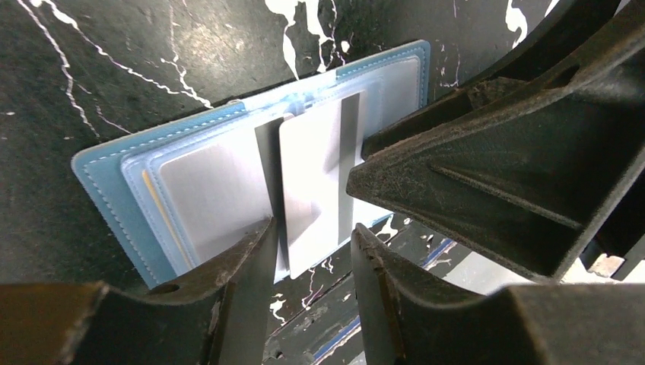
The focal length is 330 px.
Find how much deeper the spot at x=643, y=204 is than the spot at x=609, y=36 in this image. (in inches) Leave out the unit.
1.0

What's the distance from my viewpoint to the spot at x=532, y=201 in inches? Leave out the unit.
4.2

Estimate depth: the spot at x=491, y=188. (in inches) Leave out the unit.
4.4

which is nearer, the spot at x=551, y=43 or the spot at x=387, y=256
spot at x=387, y=256

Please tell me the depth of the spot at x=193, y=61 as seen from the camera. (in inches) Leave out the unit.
4.3

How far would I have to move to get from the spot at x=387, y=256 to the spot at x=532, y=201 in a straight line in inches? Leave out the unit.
2.1

